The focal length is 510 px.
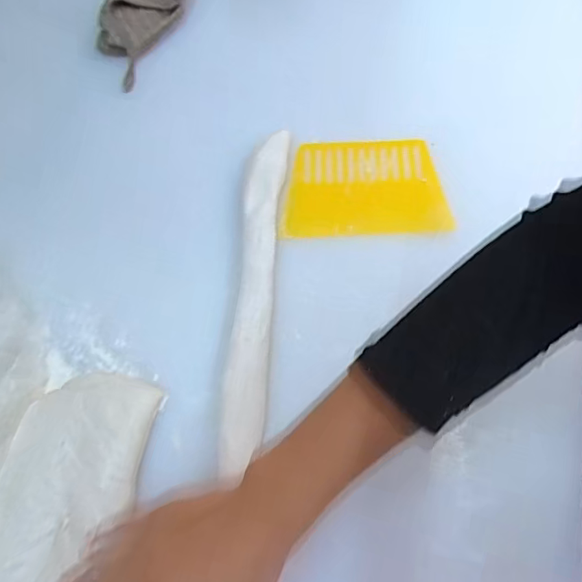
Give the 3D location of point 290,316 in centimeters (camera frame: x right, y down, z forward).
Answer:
(-0.1, 2.2, 44.6)

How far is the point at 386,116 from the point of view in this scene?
176.0 centimetres

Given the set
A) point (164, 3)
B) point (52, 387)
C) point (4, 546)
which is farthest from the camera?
point (164, 3)

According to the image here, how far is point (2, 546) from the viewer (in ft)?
1.214

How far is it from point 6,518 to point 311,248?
320 mm

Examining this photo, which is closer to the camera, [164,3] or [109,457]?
[109,457]

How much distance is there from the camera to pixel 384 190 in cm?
47.1

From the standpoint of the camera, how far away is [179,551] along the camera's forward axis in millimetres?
293

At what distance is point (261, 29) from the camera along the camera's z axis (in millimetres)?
1585

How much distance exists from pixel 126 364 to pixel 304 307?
16.2 cm

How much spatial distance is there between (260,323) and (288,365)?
0.140 feet

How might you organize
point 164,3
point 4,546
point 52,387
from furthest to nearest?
point 164,3
point 52,387
point 4,546

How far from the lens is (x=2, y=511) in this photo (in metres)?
0.379

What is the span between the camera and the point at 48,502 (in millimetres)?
384

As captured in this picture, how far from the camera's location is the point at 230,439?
0.384 meters

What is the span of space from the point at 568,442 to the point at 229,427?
0.251 meters

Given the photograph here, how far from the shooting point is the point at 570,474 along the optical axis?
374 mm

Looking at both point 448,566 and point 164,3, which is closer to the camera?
point 448,566

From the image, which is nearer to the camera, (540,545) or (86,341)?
(540,545)

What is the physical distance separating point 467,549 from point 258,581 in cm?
16.8

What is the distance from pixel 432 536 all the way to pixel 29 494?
30.4 cm

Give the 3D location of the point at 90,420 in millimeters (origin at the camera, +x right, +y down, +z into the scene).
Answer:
(-158, 102, 402)

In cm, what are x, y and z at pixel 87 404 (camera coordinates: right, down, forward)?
(-16.3, 9.1, 40.9)
